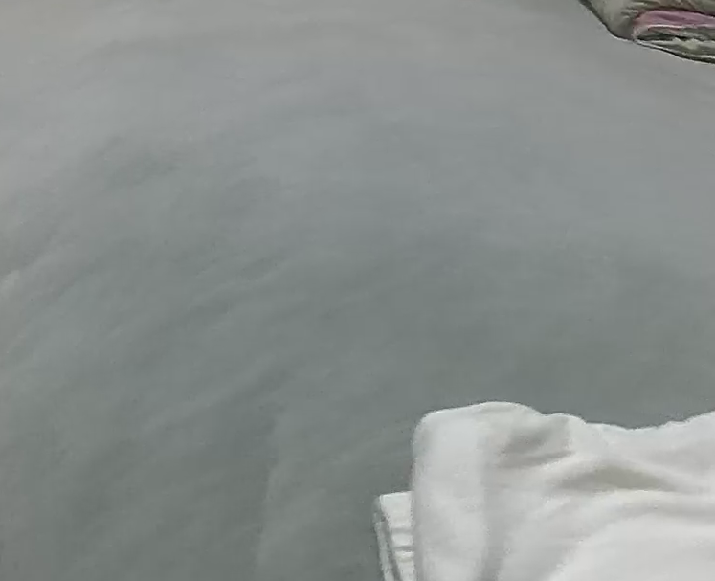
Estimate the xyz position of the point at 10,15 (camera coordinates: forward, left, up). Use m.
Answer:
(0.855, 0.477, 0.407)

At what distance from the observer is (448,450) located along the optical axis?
173mm

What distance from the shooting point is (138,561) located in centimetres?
16.5

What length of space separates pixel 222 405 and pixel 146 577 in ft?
0.222

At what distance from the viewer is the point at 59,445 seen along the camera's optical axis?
198 millimetres

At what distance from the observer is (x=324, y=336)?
0.833ft

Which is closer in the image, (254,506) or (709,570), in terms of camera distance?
(709,570)

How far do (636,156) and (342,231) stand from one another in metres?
0.256

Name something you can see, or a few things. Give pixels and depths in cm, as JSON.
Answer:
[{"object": "grey bed cover", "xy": [182, 221], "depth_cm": 32.5}, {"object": "white folded garment", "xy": [660, 518], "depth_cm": 16.2}]

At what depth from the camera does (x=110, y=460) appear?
0.194 meters

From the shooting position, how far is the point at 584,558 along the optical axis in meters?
0.154

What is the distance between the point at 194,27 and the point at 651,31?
25.16 inches

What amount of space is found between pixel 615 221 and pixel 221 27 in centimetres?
51.3

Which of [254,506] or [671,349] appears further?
[671,349]

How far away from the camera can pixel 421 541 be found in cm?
15.7

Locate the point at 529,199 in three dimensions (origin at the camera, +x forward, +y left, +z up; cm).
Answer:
(37.7, -9.2, 5.2)

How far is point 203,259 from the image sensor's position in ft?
0.975

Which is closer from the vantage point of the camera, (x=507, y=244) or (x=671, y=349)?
(x=671, y=349)
